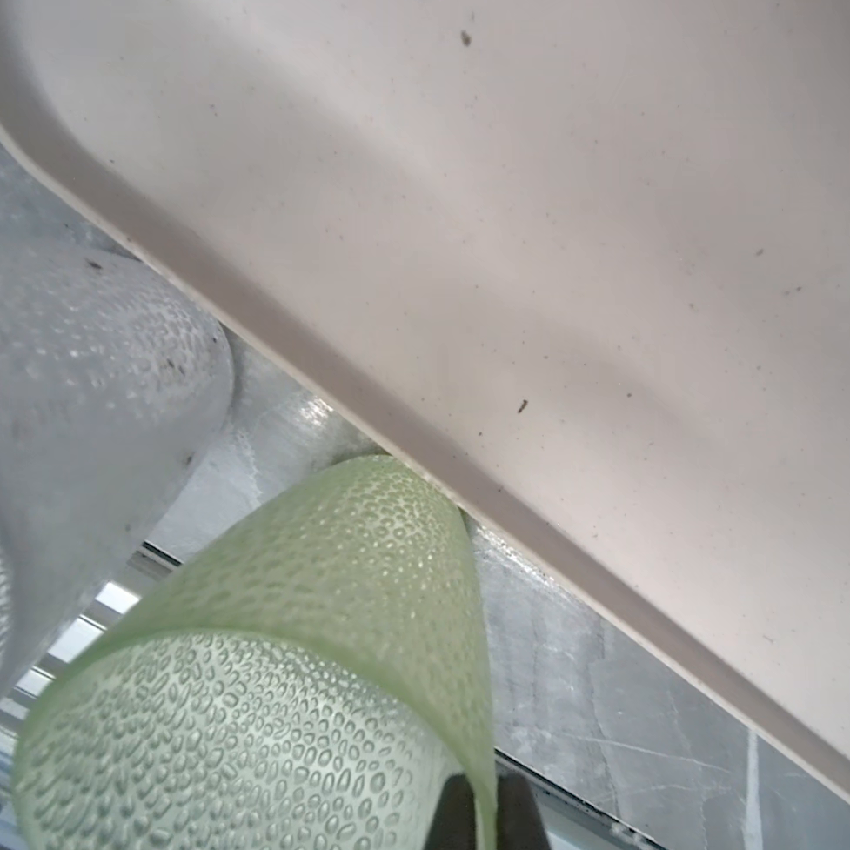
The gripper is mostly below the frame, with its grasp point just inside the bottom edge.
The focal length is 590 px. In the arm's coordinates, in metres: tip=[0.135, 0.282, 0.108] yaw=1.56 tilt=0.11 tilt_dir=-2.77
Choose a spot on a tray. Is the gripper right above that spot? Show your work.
Tray: at (831, 284)
Going straight down, the gripper lands at: (500, 546)
Gap right in the picture ≈ 0.086 m
Gap up in the picture ≈ 0.068 m
Picture right, in the arm's axes = (cos(yaw), sin(yaw)) = (cos(1.56), sin(1.56)) = (0.011, 1.000)
Picture up, in the arm's axes = (-sin(yaw), cos(yaw)) = (-1.000, 0.011)
Move = gap right * picture right + gap up * picture up = 0.086 * (0.011, 1.000) + 0.068 * (-1.000, 0.011) = (-0.067, 0.087) m
Target = tip + move = (0.135, 0.282) + (-0.067, 0.087) = (0.068, 0.369) m
Distance to move = sqrt((-0.067)^2 + 0.087^2) = 0.110 m
Lined up (within 0.02 m)? 0.110 >= 0.02, so no
